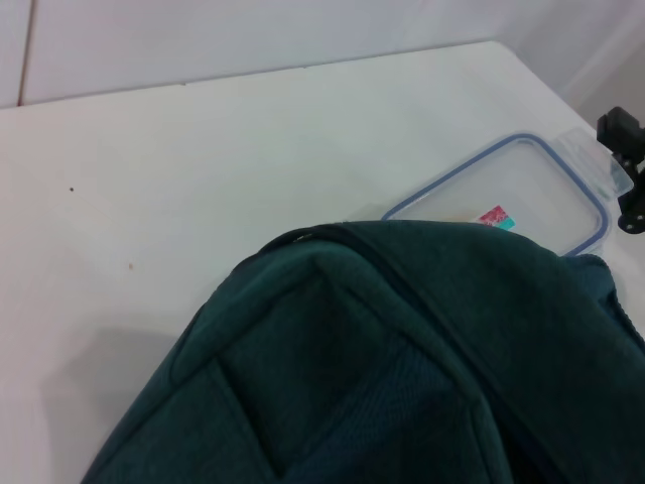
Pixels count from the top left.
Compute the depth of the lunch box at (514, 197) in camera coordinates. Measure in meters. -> 0.575 meters
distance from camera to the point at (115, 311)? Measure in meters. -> 0.319 meters
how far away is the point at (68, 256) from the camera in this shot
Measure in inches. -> 12.8 inches
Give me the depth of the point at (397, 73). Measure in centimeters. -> 62.1 centimeters
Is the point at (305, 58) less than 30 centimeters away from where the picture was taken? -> no
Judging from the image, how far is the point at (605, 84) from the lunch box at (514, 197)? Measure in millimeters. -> 983 millimeters
